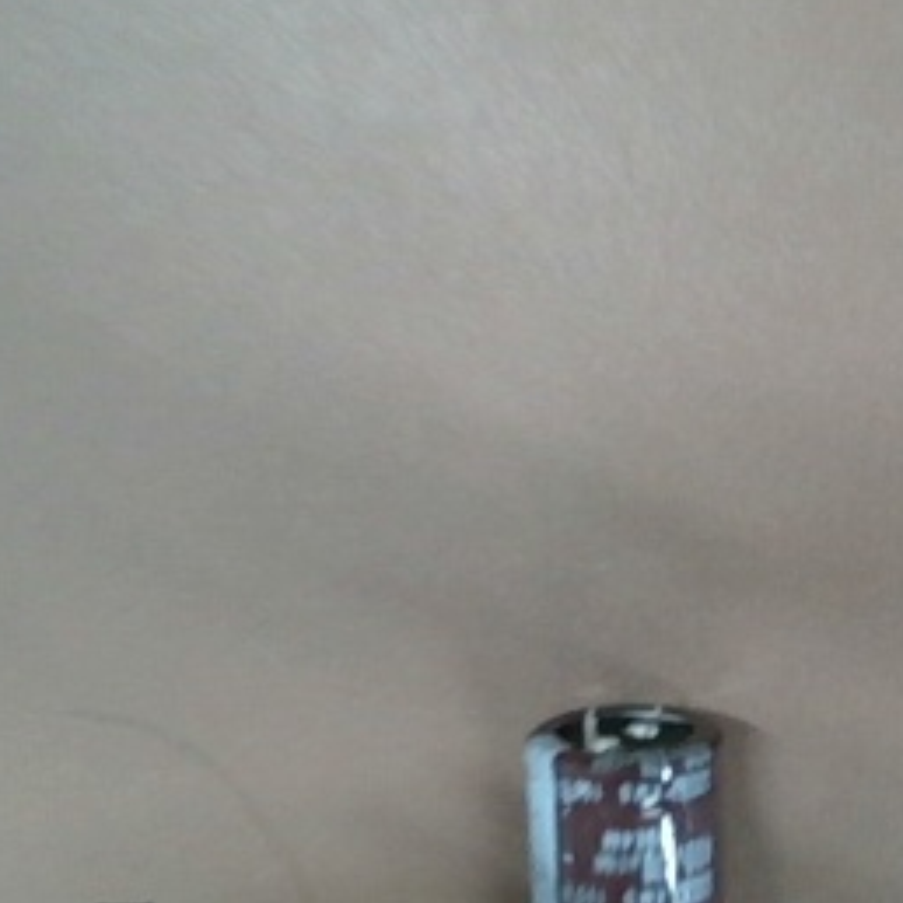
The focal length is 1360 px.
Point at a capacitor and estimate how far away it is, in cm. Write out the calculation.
Location: (624, 890)
Opposite edges: (530, 883), (719, 883)
Apparent size = 719 - 530 = 189 px
True size: about 2.8 cm
Depth = focal length * true size / apparent size = 1360 * 2.8 / 189 = 20.1 cm
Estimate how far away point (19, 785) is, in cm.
23.8
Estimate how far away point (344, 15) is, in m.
0.213
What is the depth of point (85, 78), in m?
0.220
